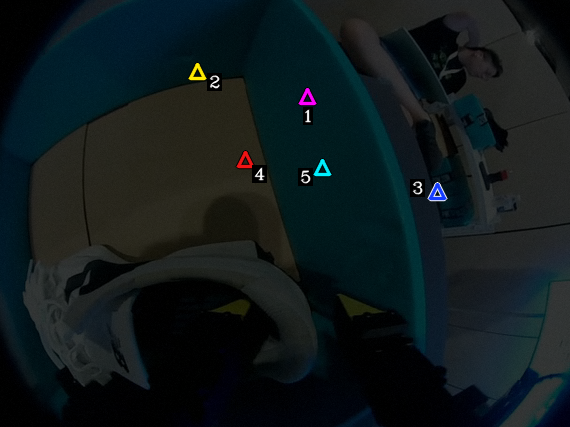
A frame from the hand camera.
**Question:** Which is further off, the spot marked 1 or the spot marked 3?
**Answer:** the spot marked 3

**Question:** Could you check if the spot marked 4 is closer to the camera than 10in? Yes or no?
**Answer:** yes

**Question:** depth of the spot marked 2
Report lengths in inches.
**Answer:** 6.4in

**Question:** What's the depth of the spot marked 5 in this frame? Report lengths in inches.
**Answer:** 4.4in

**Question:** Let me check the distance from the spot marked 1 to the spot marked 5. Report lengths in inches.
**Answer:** 1.8in

